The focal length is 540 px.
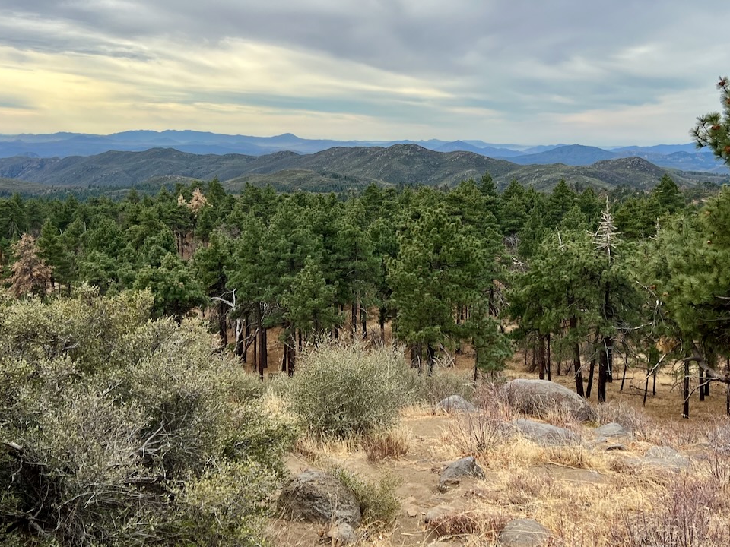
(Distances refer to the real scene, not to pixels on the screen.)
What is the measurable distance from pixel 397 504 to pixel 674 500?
8.33 feet

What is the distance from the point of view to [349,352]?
29.2 feet

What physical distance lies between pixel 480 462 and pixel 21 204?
7093 centimetres

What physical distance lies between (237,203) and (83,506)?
53.2 meters

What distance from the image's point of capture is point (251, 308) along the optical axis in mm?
30482

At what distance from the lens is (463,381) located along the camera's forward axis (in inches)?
585

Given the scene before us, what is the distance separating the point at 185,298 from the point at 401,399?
18.0 m

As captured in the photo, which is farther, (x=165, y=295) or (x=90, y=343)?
(x=165, y=295)

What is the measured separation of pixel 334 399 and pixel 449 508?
3.17m

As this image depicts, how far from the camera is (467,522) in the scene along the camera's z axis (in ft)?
16.5

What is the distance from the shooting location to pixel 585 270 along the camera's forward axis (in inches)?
841

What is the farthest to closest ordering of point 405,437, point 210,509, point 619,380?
point 619,380 > point 405,437 > point 210,509

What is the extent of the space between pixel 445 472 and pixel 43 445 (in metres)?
4.48

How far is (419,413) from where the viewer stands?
36.5ft

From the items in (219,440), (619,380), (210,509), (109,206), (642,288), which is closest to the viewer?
(210,509)

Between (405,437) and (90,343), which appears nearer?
(90,343)

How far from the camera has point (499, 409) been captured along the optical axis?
9.71 meters

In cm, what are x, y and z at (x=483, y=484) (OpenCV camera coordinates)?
(135, 240, 612)

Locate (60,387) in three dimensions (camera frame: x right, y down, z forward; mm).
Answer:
(-2362, 883, 4265)

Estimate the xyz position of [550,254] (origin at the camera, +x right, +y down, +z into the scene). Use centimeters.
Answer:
(758, -79, 2191)

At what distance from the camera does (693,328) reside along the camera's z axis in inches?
448

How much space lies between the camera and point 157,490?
14.6 ft

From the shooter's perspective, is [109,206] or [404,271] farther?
[109,206]
